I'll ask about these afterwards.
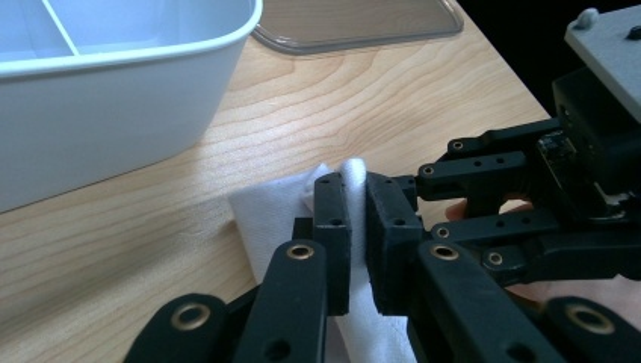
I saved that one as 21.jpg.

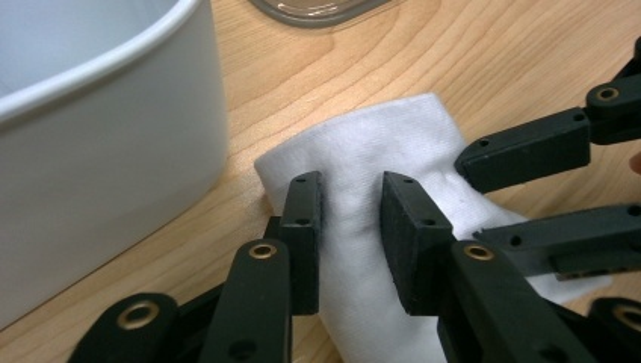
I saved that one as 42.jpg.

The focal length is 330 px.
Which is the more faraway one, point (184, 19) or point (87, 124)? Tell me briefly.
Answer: Point (87, 124) is further away.
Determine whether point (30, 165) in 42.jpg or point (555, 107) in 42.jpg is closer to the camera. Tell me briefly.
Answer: Point (30, 165) in 42.jpg is closer.
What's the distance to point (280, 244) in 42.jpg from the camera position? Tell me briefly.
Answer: It's 0.08 meters away.
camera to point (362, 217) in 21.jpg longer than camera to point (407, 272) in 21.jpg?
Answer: Yes
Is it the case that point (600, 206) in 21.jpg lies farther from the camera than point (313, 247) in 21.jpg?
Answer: Yes
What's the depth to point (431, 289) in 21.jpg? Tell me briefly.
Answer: It's roughly 0.06 meters from the lens.
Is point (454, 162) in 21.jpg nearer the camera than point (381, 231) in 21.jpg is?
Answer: No
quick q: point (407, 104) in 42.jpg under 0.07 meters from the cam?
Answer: No
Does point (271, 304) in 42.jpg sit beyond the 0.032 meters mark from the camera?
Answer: Yes
